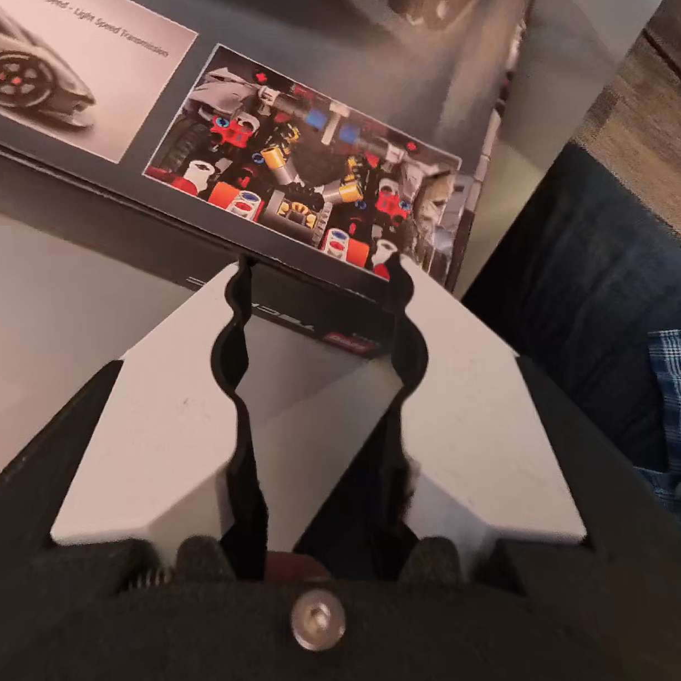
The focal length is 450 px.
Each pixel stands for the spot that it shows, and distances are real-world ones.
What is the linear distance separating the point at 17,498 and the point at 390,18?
0.199 m

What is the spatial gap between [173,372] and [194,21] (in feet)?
0.440

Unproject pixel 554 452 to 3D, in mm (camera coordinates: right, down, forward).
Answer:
(35, 18, 76)

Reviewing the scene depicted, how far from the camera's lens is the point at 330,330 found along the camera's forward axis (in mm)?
187

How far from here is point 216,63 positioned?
0.147 meters

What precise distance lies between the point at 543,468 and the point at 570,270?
0.348 m

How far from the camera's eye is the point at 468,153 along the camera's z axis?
0.171 meters

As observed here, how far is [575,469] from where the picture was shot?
0.073 m

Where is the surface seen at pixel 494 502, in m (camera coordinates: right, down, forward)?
(0.022, 0.023, 0.068)

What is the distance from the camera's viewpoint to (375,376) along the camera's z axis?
8.58 inches

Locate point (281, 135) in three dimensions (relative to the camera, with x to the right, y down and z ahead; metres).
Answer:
(-0.021, -0.072, 0.149)

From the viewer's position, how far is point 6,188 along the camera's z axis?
0.488 feet

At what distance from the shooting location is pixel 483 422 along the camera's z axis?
8.0cm

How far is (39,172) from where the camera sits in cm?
12.7

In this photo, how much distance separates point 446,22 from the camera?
0.590ft
